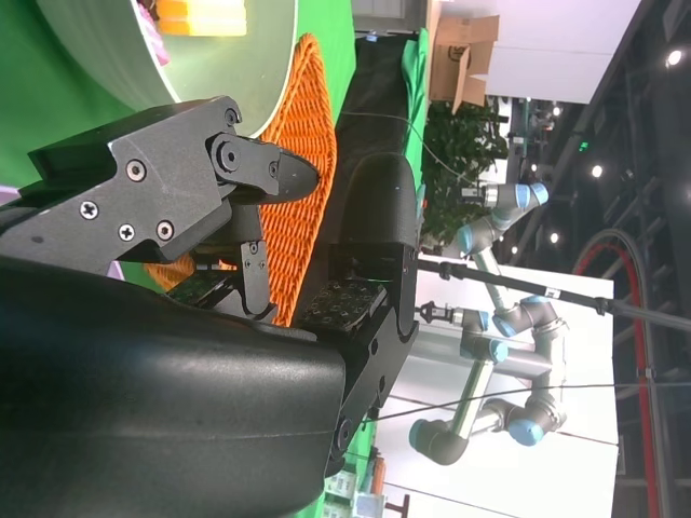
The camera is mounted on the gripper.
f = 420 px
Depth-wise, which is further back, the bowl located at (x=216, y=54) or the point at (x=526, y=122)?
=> point at (x=526, y=122)
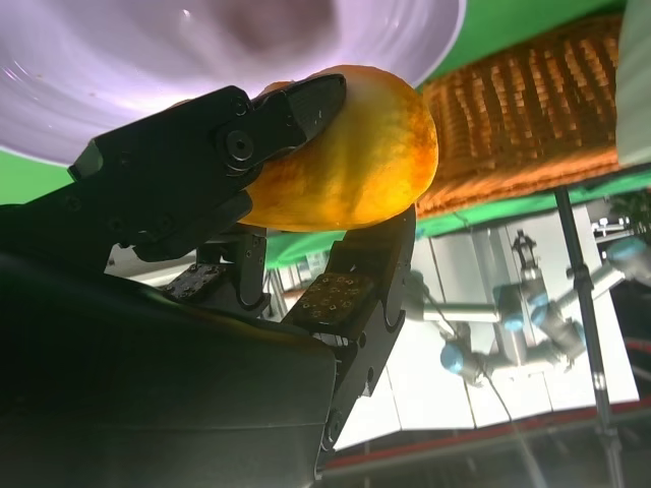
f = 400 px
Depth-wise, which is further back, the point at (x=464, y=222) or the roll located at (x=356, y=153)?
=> point at (x=464, y=222)
